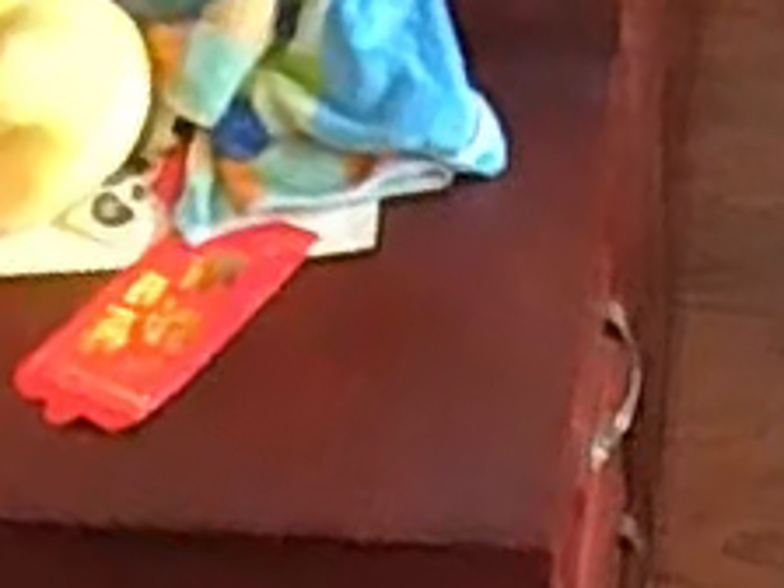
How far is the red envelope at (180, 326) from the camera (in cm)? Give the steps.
Edges: (54, 425), (275, 221)
Physical span ≈ 16.9 cm
Span in the image = √((275 − 54)² + (425 − 221)²) = 301 px
Focal length ≈ 2020 px
Distance from the camera = focal length × physical span / span in the image = 2020 × 16.9 / 301 = 113.4 cm
